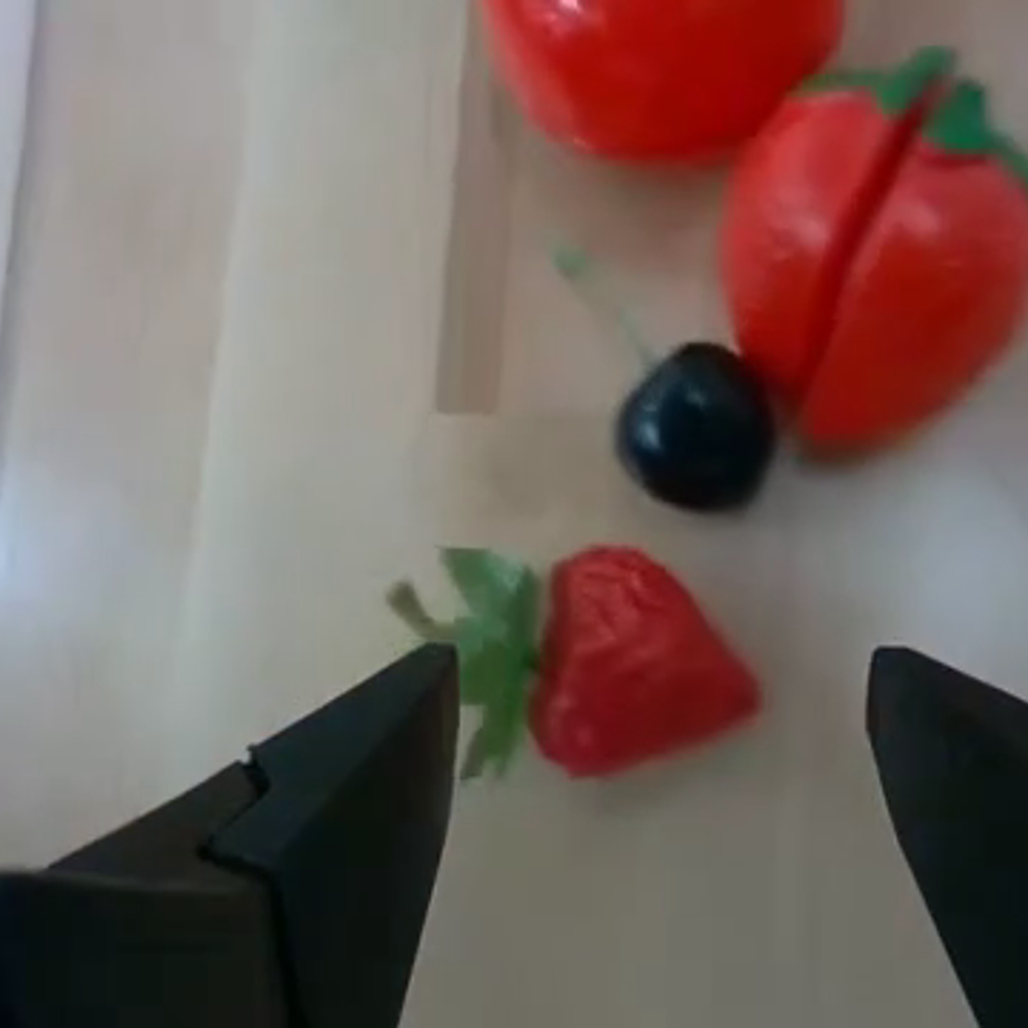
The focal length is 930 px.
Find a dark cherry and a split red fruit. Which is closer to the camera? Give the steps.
Dark cherry: at (695, 429), depth ≈ 13.0 cm
Split red fruit: at (883, 255), depth ≈ 10.9 cm
Comparison: 10.9 < 13.0
Closer: split red fruit
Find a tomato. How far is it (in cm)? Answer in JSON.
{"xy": [658, 58], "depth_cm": 12.4}
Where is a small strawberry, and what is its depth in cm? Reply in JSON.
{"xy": [618, 663], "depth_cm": 12.3}
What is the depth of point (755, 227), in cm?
12.0
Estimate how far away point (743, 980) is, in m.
0.136
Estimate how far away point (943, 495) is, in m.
0.140
